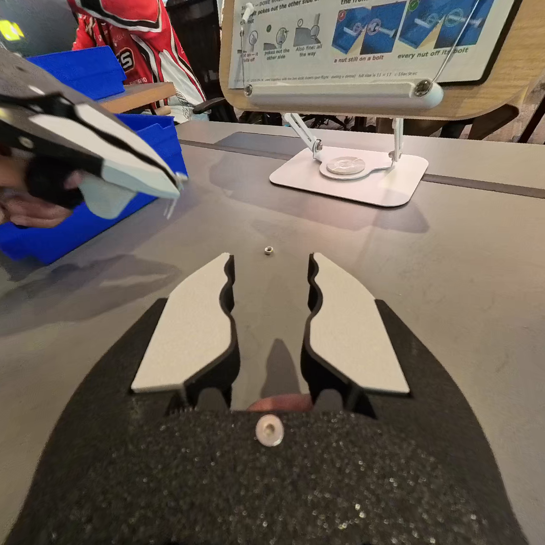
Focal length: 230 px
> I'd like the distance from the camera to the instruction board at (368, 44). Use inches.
8.7 inches.
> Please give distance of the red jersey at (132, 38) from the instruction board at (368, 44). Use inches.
47.6 inches.
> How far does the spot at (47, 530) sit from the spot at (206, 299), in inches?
2.5 inches.
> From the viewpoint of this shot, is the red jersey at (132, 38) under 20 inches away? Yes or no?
No.
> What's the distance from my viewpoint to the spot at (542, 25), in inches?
6.5 inches.
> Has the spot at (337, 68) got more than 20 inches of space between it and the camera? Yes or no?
No.
